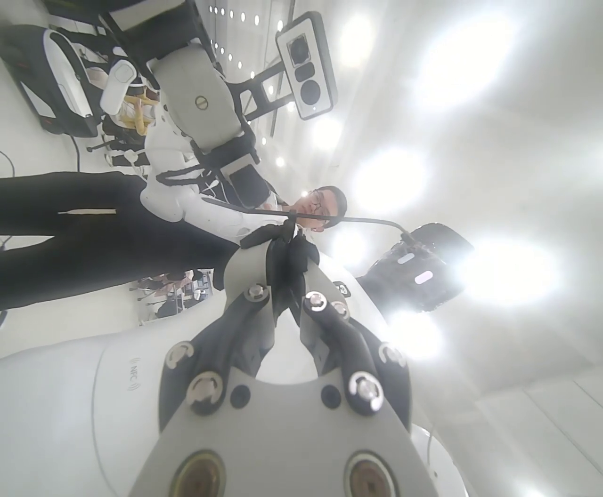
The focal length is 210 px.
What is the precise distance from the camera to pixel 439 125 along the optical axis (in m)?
3.500

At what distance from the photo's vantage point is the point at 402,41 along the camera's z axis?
11.413 ft

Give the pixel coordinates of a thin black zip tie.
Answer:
(368, 219)

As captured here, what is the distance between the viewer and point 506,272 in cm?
337.0

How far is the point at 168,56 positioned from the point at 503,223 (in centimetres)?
471.8

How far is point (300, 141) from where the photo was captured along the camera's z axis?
5170 mm

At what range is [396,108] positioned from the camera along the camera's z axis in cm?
377.0

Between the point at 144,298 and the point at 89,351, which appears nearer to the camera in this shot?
the point at 89,351

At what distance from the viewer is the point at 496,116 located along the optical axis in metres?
3.116

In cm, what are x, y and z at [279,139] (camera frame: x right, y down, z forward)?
(-28.8, -285.9, 556.3)

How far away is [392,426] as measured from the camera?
0.053m

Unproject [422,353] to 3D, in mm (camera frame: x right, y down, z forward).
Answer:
(2642, 2126, 4178)

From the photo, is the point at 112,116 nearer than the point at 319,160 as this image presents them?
Yes

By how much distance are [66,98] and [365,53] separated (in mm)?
4495

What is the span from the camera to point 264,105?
23.4 cm

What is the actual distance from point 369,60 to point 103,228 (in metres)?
5.050

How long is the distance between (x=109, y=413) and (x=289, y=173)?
576.6cm

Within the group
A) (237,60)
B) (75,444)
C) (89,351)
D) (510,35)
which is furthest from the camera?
(237,60)
